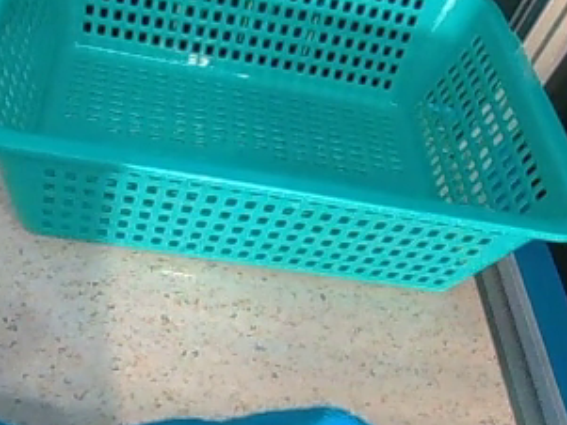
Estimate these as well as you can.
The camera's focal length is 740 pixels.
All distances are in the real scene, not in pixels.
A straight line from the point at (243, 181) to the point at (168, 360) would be 11 cm long.
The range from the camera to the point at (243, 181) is 35 cm.
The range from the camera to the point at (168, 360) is 40 cm.
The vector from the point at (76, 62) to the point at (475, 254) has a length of 31 cm.
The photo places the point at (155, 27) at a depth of 56 cm.
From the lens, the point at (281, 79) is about 59 cm away.
